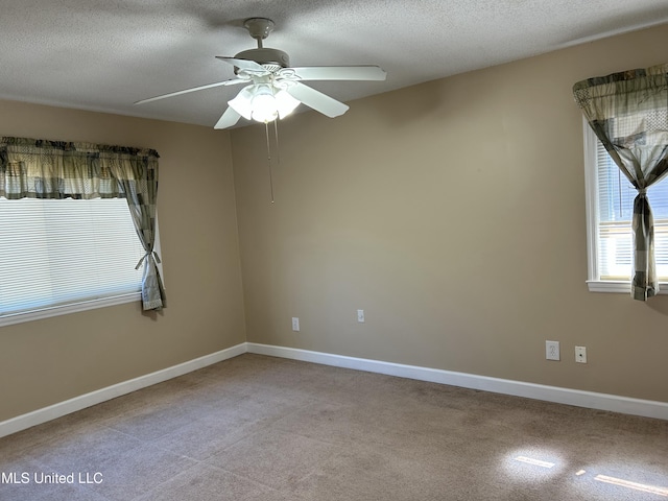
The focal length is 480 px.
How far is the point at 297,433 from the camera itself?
3023mm

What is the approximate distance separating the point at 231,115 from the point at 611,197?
239 cm

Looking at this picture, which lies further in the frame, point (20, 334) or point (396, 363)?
point (396, 363)

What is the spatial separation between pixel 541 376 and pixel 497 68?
2.15 m

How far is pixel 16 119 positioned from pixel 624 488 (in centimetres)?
432

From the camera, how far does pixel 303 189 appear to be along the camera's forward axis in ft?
14.4

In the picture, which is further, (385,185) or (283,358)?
(283,358)

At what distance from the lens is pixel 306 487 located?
241cm

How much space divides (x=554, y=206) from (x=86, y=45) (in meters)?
2.94

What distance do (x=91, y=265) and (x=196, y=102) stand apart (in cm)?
154

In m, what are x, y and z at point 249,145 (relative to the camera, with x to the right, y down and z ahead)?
(-0.83, -1.04, 4.74)

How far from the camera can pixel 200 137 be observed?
4.59m

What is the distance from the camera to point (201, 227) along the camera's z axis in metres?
4.62

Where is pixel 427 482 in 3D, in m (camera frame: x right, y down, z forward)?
(0.47, 1.16, 2.39)

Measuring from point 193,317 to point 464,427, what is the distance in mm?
2700

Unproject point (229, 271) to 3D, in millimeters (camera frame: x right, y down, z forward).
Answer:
(-1072, 219, 4883)

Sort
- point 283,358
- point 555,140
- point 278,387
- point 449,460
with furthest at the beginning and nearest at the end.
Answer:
1. point 283,358
2. point 278,387
3. point 555,140
4. point 449,460

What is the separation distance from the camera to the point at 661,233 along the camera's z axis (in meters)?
2.86

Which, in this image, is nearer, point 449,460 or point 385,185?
point 449,460

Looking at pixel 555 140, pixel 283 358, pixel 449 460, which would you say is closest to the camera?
pixel 449 460

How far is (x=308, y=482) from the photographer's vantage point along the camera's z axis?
246 centimetres

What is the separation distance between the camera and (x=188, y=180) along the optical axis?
449cm

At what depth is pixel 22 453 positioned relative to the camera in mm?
2980
